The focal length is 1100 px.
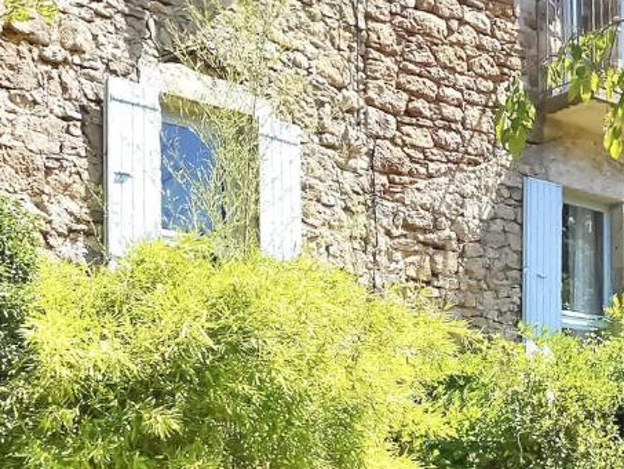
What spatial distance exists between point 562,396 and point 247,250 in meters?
2.04

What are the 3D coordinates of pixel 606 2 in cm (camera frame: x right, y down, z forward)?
(236, -187, 857)

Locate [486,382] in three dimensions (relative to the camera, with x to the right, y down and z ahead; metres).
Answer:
(1.05, 0.89, 6.55)

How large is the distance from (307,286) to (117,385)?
957 millimetres

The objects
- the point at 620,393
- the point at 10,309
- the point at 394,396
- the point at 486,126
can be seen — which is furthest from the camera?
the point at 486,126

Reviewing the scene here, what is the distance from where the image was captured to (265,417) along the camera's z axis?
473 cm

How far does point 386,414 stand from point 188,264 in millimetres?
1275

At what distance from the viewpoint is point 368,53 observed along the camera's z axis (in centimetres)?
733

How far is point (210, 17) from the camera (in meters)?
6.49

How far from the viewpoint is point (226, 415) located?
15.2ft

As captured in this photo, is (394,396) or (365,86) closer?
(394,396)

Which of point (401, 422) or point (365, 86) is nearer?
point (401, 422)

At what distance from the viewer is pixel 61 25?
6064 millimetres

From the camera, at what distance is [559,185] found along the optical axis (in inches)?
323

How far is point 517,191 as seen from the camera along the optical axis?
8.04 metres

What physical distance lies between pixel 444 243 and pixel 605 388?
1687 mm

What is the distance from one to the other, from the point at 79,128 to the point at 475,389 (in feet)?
8.91

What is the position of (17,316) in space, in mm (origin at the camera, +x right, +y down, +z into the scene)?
(-1074, 299, 4273)

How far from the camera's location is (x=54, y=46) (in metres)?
6.02

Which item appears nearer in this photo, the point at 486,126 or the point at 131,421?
the point at 131,421

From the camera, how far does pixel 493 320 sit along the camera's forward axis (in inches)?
306

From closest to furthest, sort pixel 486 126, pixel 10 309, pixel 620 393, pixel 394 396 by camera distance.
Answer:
1. pixel 10 309
2. pixel 394 396
3. pixel 620 393
4. pixel 486 126

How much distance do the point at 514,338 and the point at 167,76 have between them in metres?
3.09
